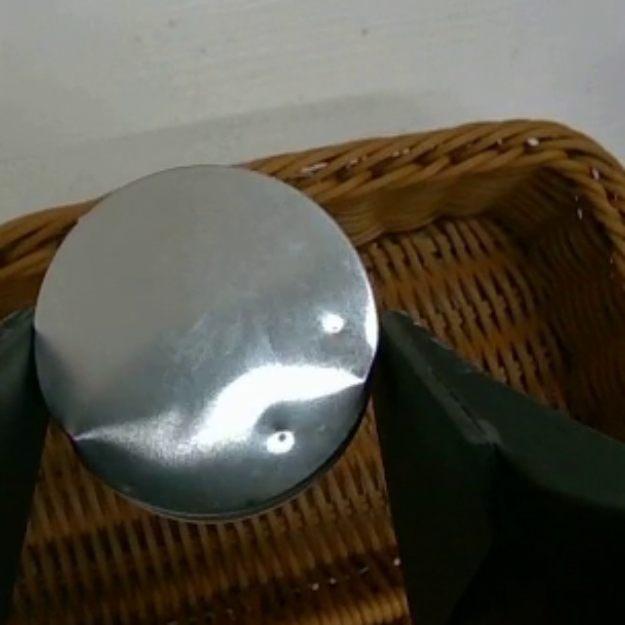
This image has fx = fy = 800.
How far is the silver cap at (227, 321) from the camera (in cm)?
13.1
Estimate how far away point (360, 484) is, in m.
0.271
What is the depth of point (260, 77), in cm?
30.9
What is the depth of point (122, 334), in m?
0.133
